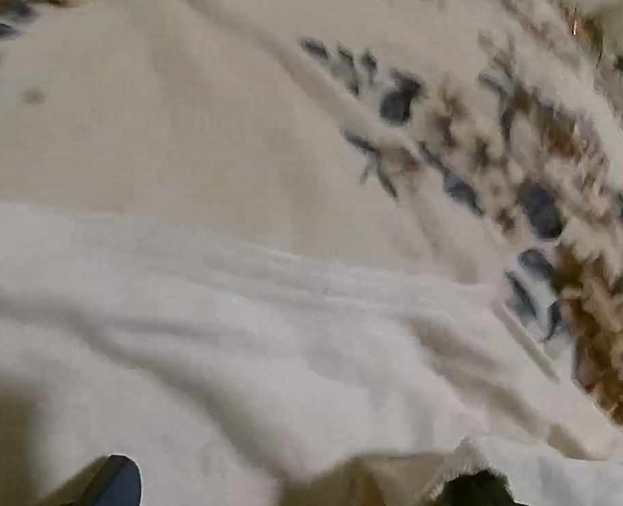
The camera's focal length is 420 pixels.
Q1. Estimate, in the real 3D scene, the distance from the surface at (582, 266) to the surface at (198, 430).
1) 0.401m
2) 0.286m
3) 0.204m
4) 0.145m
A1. 2

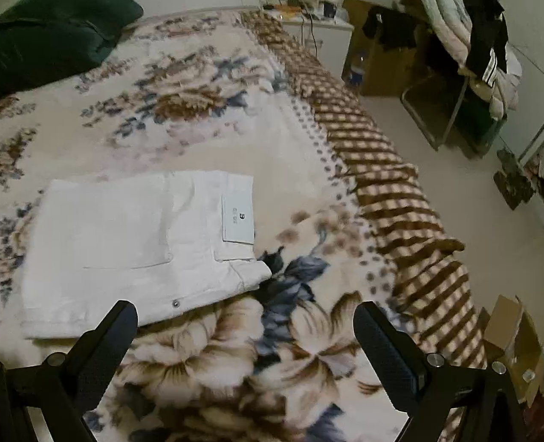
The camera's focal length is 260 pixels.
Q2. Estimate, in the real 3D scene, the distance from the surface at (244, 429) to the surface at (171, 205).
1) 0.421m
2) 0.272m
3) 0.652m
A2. 2

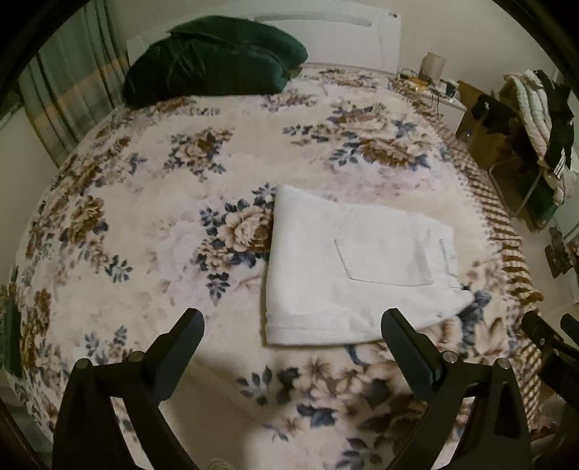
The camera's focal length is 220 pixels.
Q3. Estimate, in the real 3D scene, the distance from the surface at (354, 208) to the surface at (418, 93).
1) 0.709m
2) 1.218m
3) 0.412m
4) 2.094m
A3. 2

